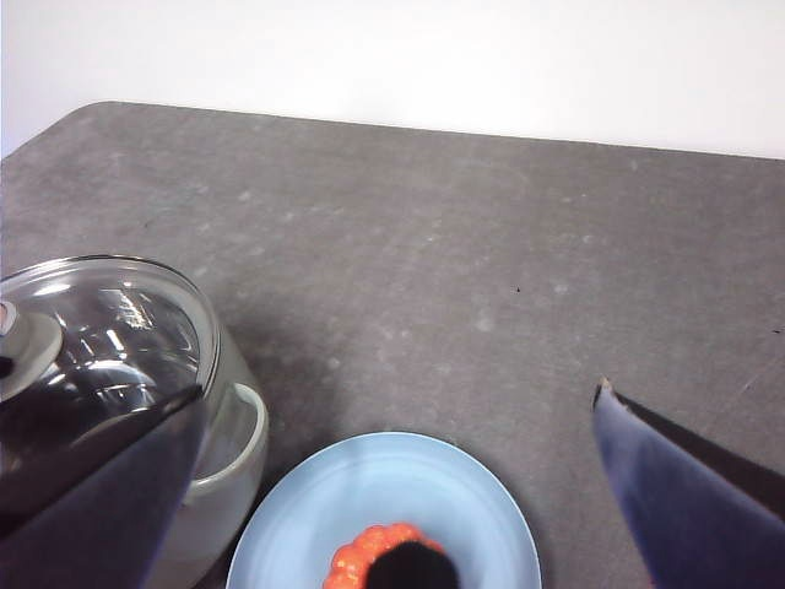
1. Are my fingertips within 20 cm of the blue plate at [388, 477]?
No.
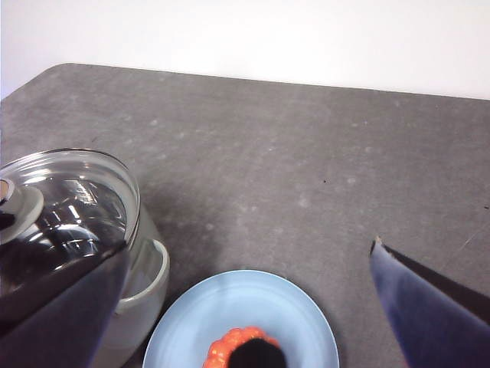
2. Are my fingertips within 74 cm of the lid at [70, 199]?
Yes.
